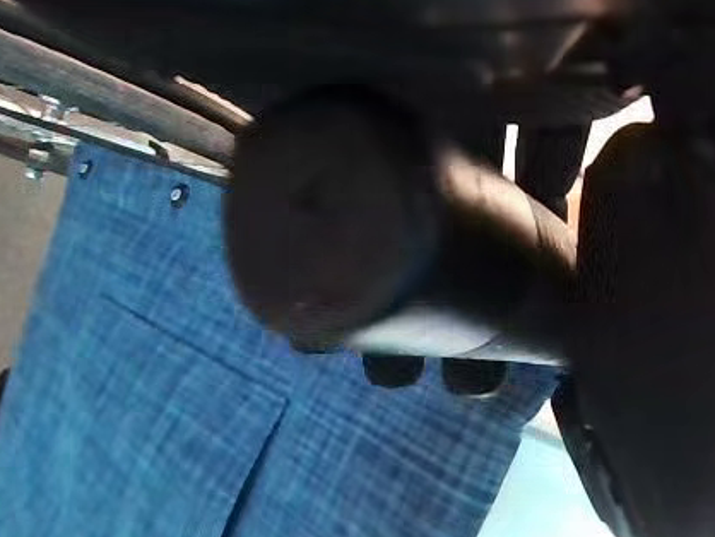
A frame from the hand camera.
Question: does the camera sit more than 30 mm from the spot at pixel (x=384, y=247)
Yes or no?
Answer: yes

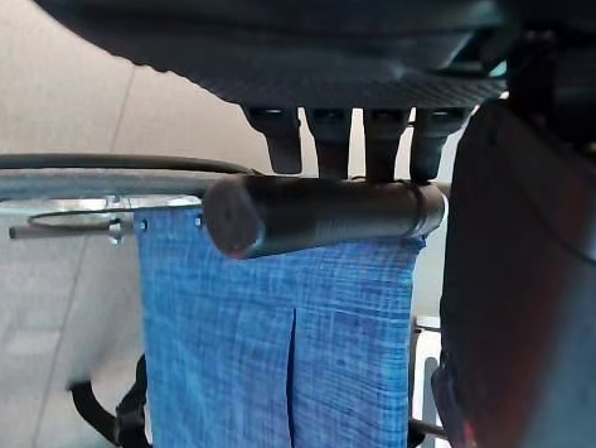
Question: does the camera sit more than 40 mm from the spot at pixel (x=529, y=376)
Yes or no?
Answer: yes

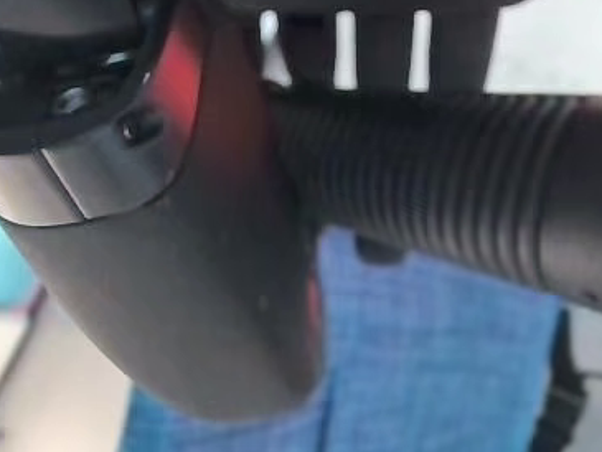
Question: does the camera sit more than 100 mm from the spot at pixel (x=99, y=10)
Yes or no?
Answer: no

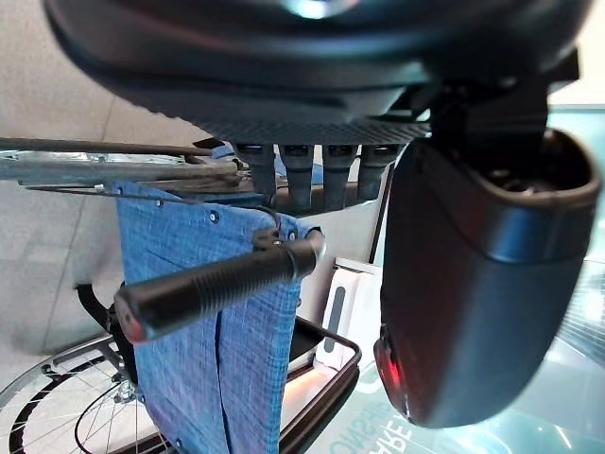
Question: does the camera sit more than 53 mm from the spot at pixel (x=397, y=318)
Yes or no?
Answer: yes

